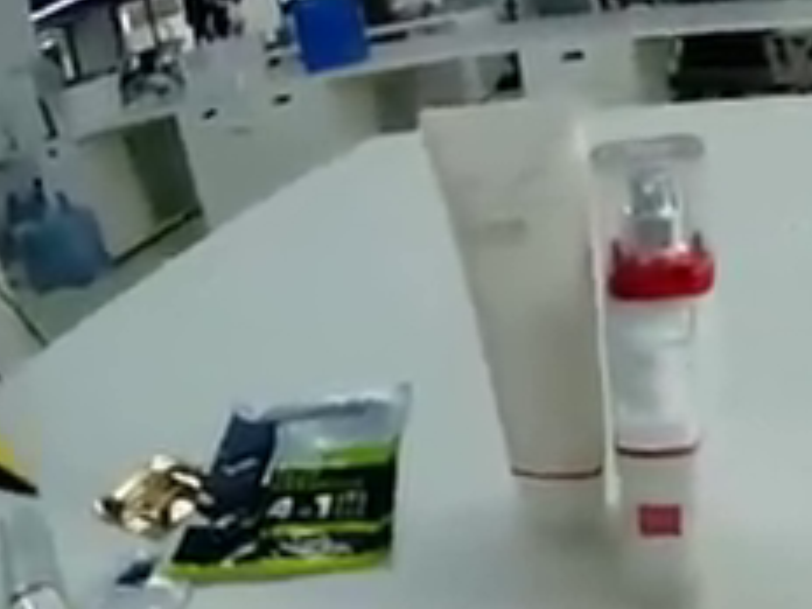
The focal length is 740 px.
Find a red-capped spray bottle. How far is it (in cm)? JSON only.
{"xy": [656, 281], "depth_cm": 24.1}
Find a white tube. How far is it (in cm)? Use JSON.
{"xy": [509, 159], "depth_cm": 25.3}
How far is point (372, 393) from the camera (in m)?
0.459
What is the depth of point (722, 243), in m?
0.573
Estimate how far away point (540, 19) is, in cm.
356.6
